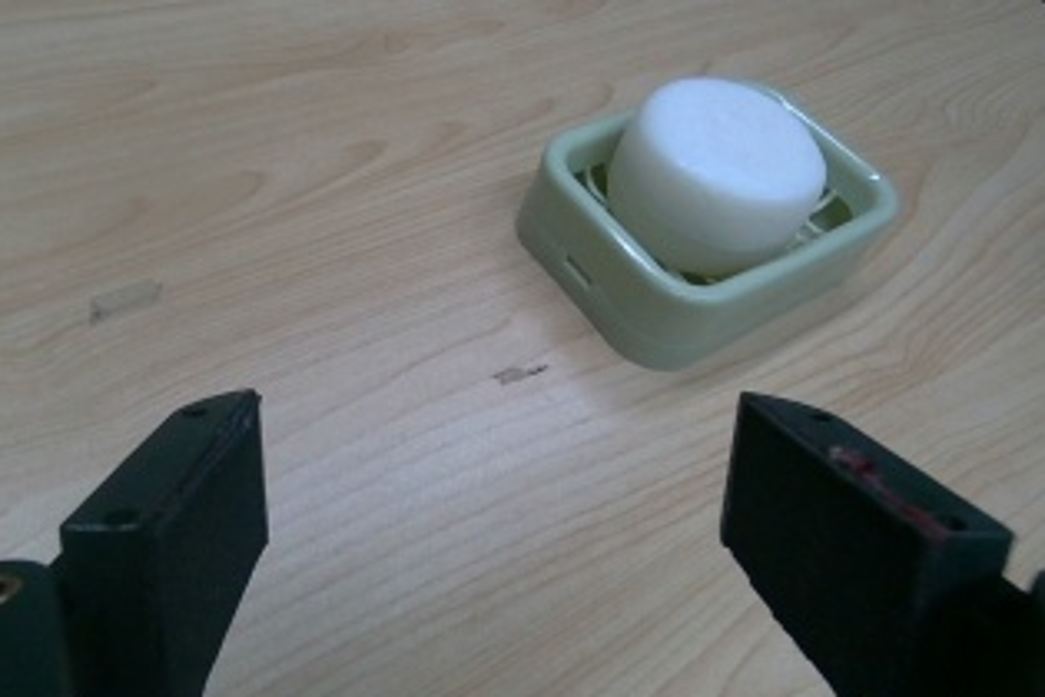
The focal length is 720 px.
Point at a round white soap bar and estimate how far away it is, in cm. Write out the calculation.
Location: (718, 174)
Opposite edges: (643, 106), (784, 247)
Apparent size = √((784 - 643)² + (247 - 106)²) = 199 px
True size ≈ 6.4 cm
Distance from the camera = focal length · true size / apparent size = 720 · 6.4 / 199 = 23.2 cm
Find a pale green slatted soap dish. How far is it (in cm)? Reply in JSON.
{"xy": [665, 313], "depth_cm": 22.2}
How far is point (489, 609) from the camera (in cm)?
18.9
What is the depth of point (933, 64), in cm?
38.3
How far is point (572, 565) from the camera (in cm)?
19.8
